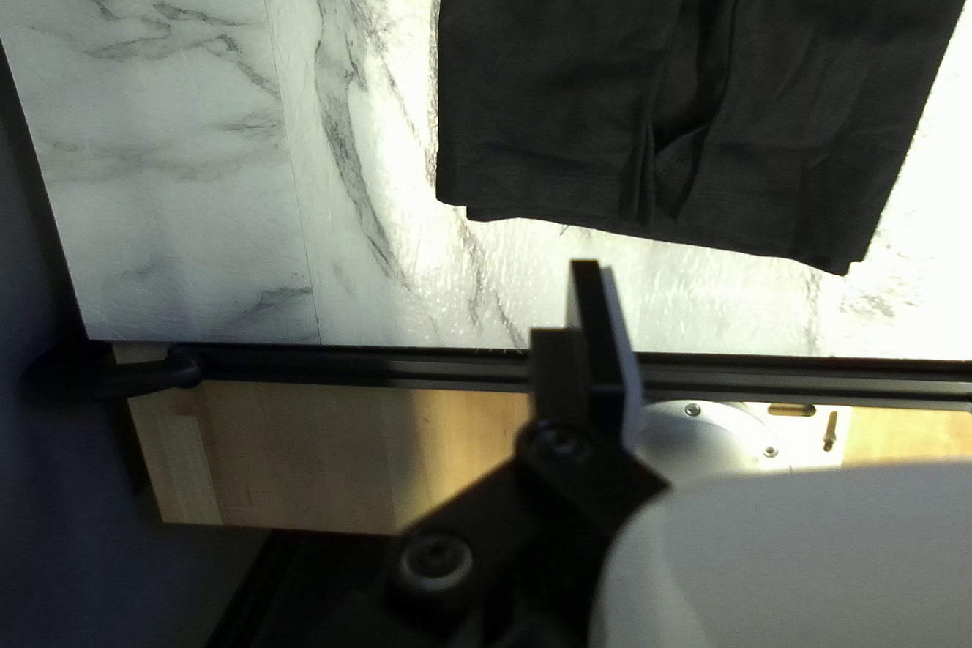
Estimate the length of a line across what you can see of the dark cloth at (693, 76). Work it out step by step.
True size: about 23.7 cm
Edges: (438, 74), (933, 78)
Size in the image = sqrt((933 - 438)^2 + (78 - 74)^2) = 495 px
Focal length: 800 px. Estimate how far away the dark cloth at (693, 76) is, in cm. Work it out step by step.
Distance from the camera = focal length * true size / size in the image = 800 * 23.7 / 495 = 38.3 cm
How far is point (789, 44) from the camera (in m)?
0.381
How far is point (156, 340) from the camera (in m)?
0.518
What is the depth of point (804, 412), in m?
0.482
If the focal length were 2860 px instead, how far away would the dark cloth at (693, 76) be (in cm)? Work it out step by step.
Distance from the camera = focal length * true size / size in the image = 2860 * 23.7 / 495 = 136.9 cm
